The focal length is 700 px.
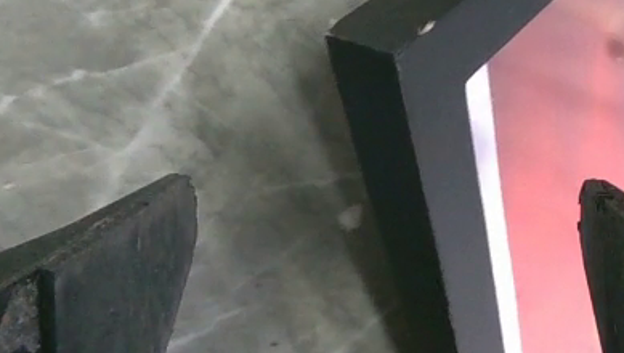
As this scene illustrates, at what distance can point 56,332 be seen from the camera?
100 mm

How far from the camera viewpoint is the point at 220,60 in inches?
7.64

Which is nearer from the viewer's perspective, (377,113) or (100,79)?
(377,113)

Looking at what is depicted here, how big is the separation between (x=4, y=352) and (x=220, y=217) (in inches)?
4.74

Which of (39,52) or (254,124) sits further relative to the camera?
(254,124)

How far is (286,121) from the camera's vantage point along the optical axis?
0.215 meters

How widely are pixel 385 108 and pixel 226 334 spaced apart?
4.24 inches

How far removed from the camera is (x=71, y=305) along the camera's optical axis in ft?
0.340

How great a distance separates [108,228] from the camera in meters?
0.116

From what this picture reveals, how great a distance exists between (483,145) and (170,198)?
0.080m

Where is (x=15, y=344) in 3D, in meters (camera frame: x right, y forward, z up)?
(-0.035, 0.091, -0.020)

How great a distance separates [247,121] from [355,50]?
0.241ft

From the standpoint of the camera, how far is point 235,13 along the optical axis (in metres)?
0.193

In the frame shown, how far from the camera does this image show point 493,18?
0.495ft

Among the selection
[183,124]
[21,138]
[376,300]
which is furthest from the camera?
[376,300]

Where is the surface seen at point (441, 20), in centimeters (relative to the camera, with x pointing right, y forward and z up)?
(2.6, 13.6, 3.1)

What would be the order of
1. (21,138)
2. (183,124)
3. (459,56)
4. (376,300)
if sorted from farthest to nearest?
(376,300), (183,124), (21,138), (459,56)

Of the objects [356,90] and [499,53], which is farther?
[499,53]

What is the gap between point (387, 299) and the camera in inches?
10.58

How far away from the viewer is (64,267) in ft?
0.333

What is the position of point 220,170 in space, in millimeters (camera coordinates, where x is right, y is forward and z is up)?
(-25, 204, 2)

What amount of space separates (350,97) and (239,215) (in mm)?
74

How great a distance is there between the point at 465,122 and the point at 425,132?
0.056 ft
